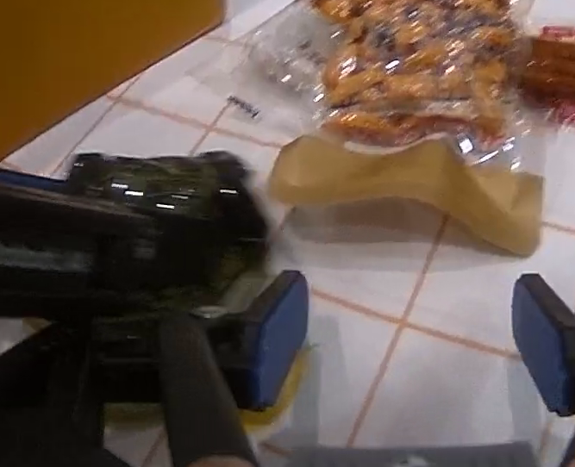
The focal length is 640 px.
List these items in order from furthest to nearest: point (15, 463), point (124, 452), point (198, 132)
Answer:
point (198, 132)
point (124, 452)
point (15, 463)

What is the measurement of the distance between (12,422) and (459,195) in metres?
0.148

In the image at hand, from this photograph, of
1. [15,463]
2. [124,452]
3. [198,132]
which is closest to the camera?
[15,463]

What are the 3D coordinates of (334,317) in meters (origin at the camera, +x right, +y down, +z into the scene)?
(0.013, 0.025, 0.190)

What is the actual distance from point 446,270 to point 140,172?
9.5 cm

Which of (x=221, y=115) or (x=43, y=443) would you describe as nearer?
(x=43, y=443)

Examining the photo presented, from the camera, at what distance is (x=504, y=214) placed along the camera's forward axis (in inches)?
7.50

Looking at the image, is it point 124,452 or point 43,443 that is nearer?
point 43,443

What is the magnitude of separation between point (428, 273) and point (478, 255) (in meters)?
0.017

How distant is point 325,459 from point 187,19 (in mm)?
241

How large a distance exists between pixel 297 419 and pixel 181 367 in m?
0.096

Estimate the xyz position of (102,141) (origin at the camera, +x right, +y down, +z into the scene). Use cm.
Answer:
(-7.4, -3.4, 24.8)

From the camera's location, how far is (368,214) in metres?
0.211

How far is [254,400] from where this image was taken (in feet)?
0.328

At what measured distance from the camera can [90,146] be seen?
0.248m

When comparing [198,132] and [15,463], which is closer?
[15,463]

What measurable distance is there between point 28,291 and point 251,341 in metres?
0.038

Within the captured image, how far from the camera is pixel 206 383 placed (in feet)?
0.265

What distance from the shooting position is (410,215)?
208 millimetres

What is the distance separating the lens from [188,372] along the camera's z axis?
0.083 meters

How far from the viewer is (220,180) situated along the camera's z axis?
18.0cm

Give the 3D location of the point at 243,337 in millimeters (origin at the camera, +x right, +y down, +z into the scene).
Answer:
(-7, 17, 104)

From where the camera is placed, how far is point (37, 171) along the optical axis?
24.4 cm
